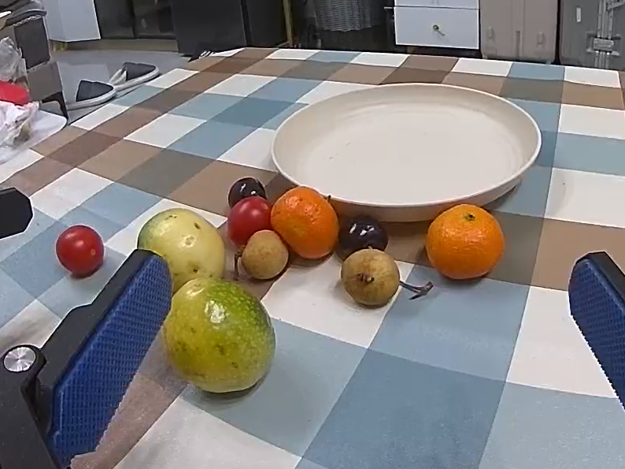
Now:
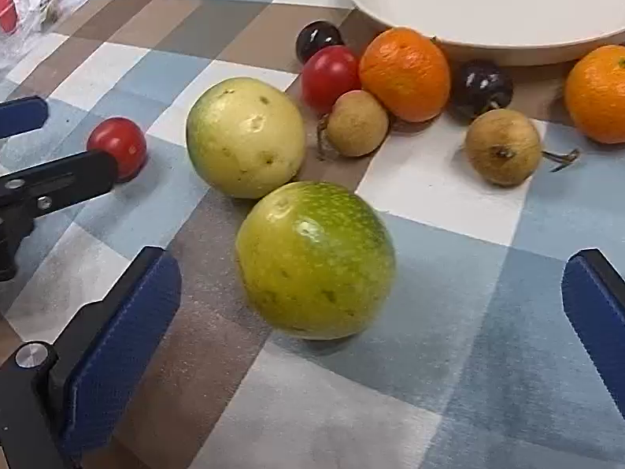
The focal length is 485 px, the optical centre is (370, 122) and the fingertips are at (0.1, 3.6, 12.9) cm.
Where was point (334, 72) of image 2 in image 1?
[253, 216]
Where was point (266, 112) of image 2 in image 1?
[197, 234]
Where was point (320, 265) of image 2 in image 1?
[217, 327]
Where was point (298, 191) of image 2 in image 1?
[210, 281]
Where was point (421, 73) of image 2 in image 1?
[312, 220]
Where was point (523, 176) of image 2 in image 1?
[383, 298]
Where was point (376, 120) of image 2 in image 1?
[277, 252]
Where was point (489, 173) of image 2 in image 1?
[357, 295]
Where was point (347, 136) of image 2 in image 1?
[255, 262]
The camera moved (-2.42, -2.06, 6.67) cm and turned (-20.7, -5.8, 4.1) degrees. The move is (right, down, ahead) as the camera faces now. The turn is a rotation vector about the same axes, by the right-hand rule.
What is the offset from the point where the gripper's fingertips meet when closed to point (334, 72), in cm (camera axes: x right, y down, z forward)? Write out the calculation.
Match in image 1: (253, 216)
Lens distortion: too large to triangulate
Estimated depth ≈ 21.7 cm
Right of the camera = (x - centre x) · depth / focal length = (334 - 370) · 21.7 / 485 = -1.6 cm
Down from the camera = (y - centre y) · depth / focal length = (72 - 122) · 21.7 / 485 = -2.2 cm
From the fingertips = (right, down, depth) - fingertips = (-1.6, -2.2, 21.7) - (0.1, 3.6, 12.9) = (-1.7, -5.8, 8.8) cm
If I closed now, would that point be between the fingertips? no
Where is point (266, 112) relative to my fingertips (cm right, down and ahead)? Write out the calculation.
Match in image 1: (197, 234)
Lens distortion: too large to triangulate
Estimated depth ≈ 18.1 cm
Right of the camera = (x - centre x) · depth / focal length = (266 - 370) · 18.1 / 485 = -3.9 cm
Down from the camera = (y - centre y) · depth / focal length = (112 - 122) · 18.1 / 485 = -0.4 cm
From the fingertips = (right, down, depth) - fingertips = (-3.9, -0.4, 18.1) - (0.1, 3.6, 12.9) = (-4.0, -4.0, 5.2) cm
If I closed now, would that point be between the fingertips? no
